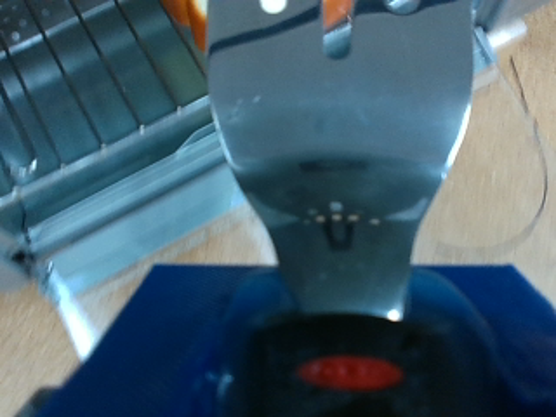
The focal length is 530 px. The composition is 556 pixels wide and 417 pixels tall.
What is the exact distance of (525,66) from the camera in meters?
0.403

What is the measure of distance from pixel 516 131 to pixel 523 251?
0.293ft

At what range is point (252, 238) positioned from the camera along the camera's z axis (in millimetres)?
355

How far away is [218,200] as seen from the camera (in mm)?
292

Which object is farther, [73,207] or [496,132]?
[496,132]

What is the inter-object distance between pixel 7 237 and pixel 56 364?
12.1 centimetres

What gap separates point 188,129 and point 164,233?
0.057 m

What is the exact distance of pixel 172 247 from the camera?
28.7 cm

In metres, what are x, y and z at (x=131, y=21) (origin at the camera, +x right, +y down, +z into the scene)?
(-0.088, -0.105, 0.301)

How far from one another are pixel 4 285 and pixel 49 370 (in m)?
0.089

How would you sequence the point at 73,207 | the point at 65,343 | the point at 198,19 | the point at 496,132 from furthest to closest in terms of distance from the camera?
1. the point at 496,132
2. the point at 65,343
3. the point at 73,207
4. the point at 198,19

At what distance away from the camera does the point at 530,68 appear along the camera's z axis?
1.322 ft

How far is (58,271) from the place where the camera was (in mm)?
275

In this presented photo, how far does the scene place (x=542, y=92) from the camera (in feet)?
1.304

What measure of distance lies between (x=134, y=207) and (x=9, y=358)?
0.137m

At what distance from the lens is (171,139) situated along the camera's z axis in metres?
0.279

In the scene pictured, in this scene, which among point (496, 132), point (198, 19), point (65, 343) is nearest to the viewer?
point (198, 19)

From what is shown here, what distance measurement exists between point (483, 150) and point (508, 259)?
8.0 centimetres

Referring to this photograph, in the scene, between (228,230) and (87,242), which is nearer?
(87,242)

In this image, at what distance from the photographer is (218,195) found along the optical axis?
0.292 m

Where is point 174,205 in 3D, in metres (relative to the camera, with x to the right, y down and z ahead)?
(-0.061, -0.001, 0.287)

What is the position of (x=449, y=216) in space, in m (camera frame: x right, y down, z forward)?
(0.111, 0.006, 0.364)
